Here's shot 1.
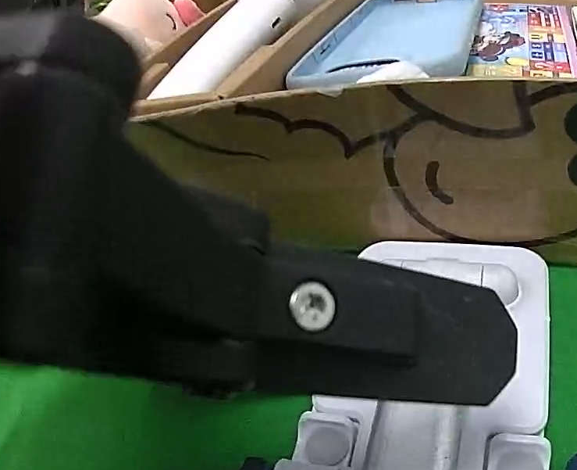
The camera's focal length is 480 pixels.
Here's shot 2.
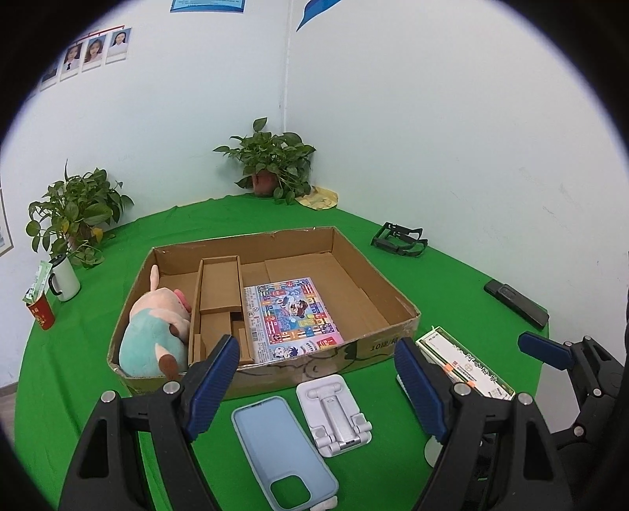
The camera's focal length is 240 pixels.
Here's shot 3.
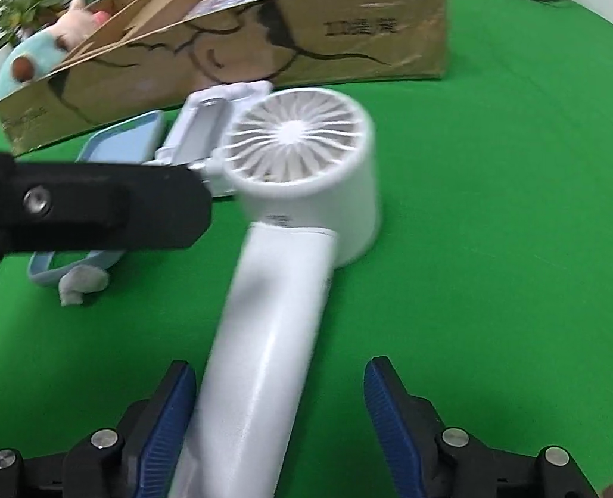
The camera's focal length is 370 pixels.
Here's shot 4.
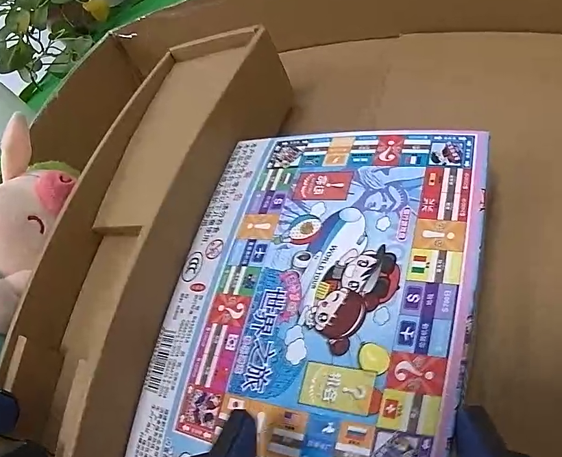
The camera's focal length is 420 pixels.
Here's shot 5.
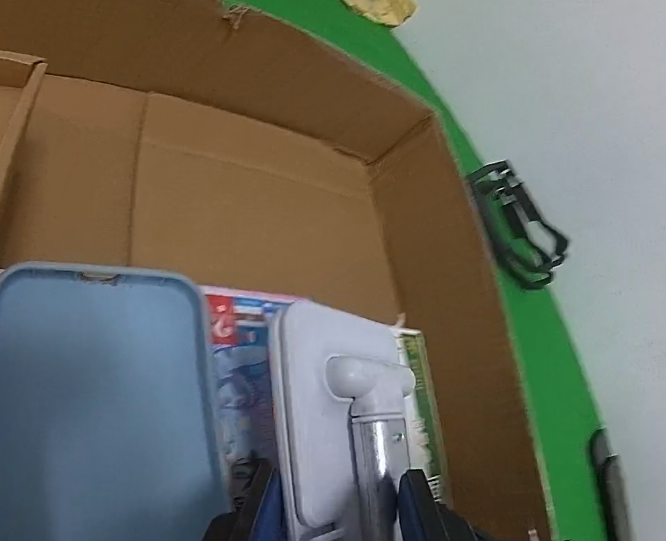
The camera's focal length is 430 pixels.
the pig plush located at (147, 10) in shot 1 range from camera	26.0 cm
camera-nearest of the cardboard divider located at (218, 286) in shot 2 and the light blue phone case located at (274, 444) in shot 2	The light blue phone case
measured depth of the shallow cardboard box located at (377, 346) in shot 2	30.4 cm
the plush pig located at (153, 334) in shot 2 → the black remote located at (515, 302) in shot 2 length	67.6 cm
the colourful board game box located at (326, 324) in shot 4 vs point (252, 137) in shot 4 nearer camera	The colourful board game box located at (326, 324) in shot 4
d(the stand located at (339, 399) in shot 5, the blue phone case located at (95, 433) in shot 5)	8.2 cm
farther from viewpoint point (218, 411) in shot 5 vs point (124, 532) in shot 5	Point (218, 411) in shot 5
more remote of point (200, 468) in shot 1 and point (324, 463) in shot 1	Point (200, 468) in shot 1
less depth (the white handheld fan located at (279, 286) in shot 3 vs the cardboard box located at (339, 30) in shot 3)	The white handheld fan
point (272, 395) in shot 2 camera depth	27.4 cm
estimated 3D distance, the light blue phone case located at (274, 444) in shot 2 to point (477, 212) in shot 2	67.2 cm
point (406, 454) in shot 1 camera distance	9.3 cm
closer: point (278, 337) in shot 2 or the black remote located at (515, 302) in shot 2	Point (278, 337) in shot 2
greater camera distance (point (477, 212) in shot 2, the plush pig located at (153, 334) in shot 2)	Point (477, 212) in shot 2
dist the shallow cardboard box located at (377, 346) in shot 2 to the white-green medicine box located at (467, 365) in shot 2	13.8 cm
